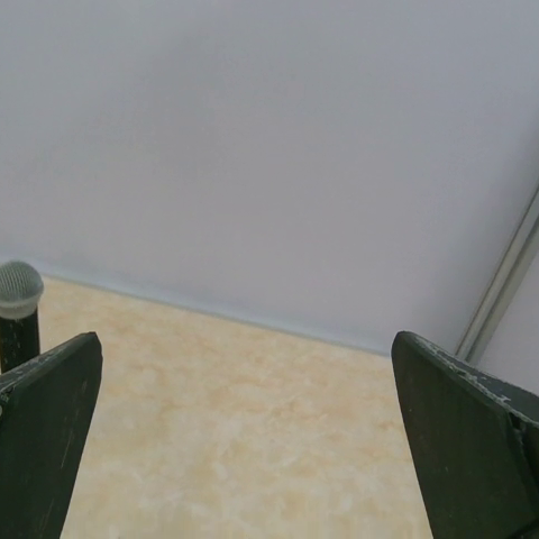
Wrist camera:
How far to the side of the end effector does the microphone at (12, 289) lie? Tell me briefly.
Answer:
Something like 22.1 cm to the left.
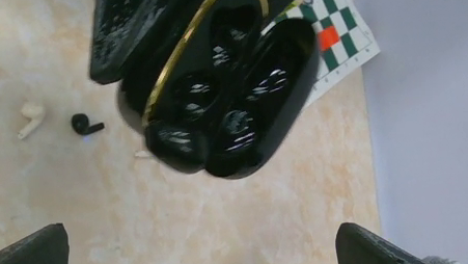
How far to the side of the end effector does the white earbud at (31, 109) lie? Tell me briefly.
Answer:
Something like 13.8 cm to the left.
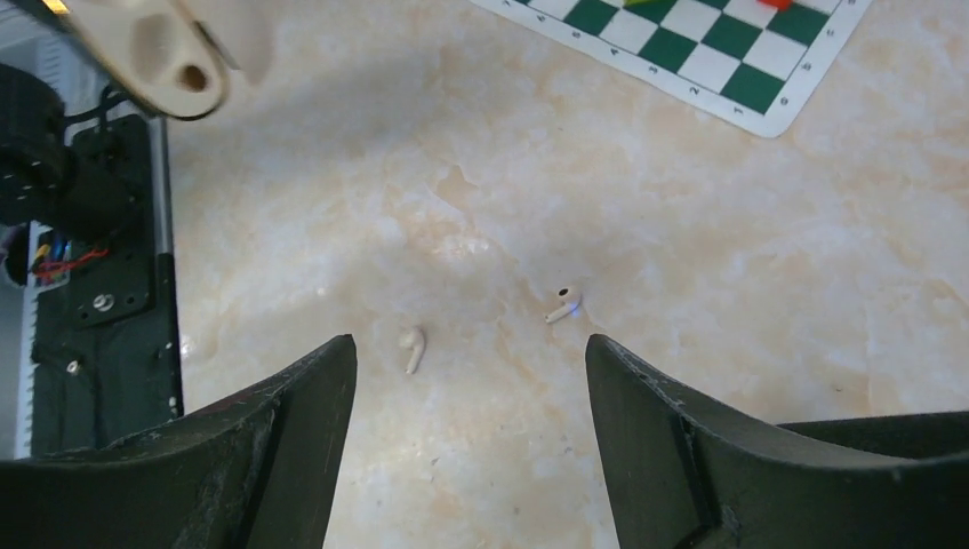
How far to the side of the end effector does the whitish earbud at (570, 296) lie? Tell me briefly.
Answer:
Something like 6.3 cm to the right.
